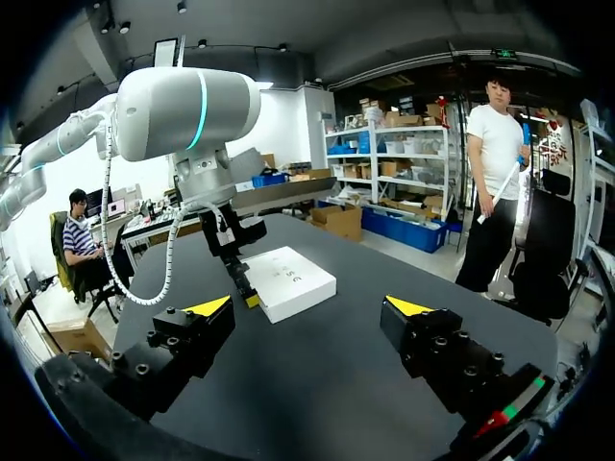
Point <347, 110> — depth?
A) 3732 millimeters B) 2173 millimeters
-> A
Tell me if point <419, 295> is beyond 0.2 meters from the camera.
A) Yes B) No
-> A
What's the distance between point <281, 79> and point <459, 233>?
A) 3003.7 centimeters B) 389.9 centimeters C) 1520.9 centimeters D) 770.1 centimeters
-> B
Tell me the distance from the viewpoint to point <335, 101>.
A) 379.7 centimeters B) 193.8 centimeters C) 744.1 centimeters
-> A
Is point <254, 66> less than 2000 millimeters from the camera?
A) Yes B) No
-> B
